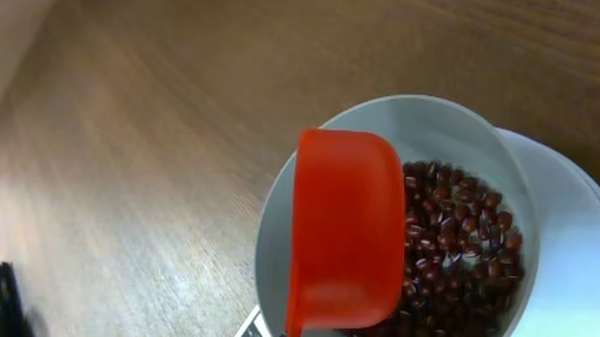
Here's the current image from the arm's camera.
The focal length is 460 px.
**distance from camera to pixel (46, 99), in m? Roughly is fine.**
around 0.69 m

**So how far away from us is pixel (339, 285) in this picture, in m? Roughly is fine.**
around 0.11 m

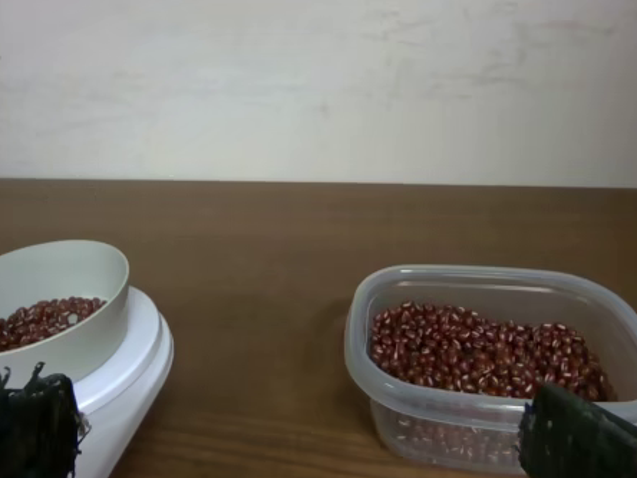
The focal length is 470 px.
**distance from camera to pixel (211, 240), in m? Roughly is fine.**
around 0.51 m

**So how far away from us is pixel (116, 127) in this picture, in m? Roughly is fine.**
around 0.63 m

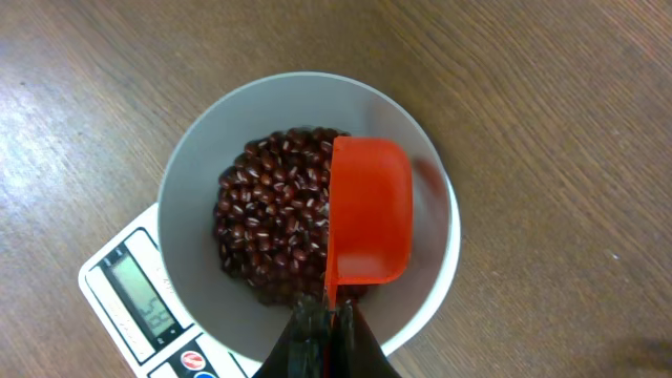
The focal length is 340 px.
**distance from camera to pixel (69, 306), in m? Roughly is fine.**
around 0.23 m

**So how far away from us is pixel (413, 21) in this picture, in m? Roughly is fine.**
around 0.23 m

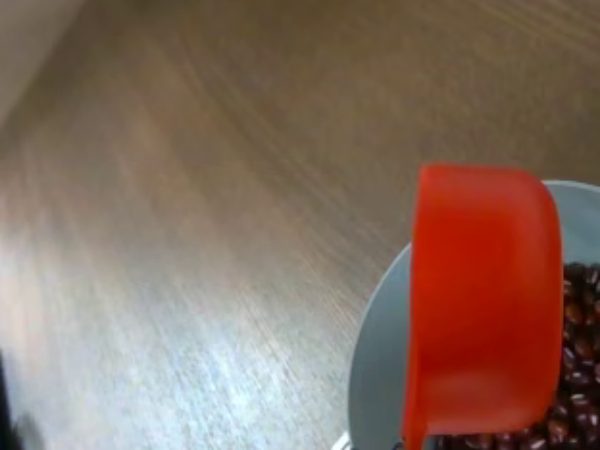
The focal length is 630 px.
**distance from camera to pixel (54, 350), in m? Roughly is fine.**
around 0.57 m

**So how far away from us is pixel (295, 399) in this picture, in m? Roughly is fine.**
around 0.35 m

